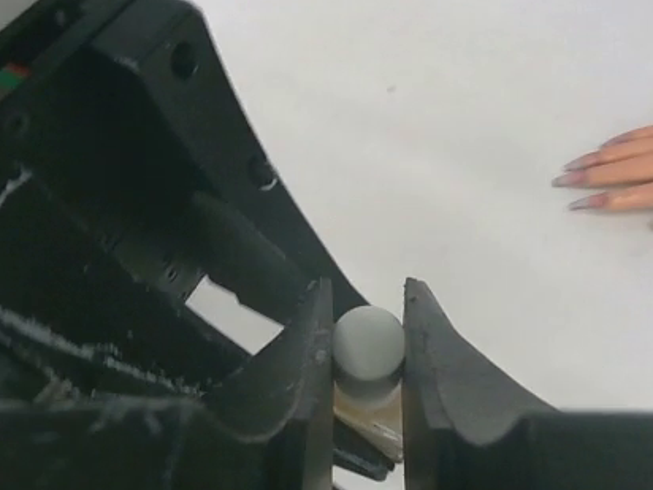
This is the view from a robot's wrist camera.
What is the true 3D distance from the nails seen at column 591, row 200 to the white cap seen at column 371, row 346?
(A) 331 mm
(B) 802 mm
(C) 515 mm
A
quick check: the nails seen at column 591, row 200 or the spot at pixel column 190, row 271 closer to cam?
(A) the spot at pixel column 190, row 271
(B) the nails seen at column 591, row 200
A
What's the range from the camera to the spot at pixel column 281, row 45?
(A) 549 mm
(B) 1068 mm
A
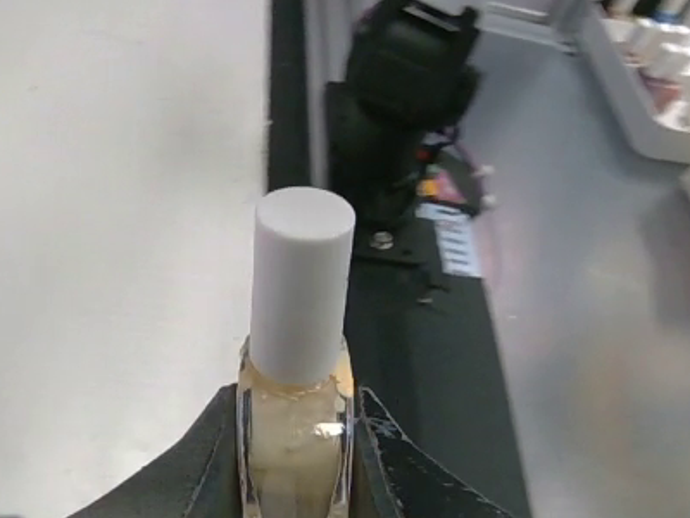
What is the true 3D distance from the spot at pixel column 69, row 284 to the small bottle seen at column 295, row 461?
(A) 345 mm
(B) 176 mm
A
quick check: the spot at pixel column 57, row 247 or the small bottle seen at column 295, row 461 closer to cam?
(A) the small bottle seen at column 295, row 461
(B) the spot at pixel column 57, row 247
A
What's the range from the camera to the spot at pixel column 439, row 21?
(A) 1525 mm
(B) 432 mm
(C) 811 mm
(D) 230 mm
B
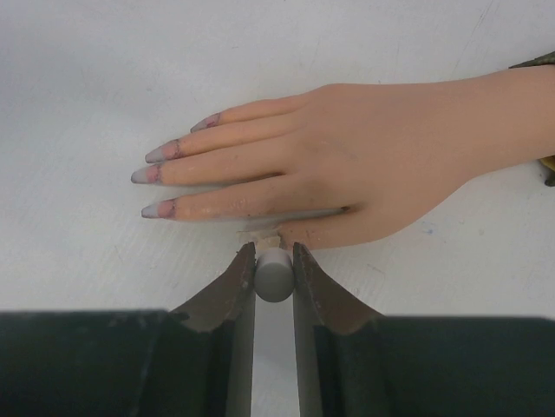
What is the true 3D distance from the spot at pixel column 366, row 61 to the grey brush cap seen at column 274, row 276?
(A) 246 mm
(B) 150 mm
B
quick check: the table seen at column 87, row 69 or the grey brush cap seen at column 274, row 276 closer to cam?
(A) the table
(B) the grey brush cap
B
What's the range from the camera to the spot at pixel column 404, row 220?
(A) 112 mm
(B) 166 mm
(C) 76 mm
B
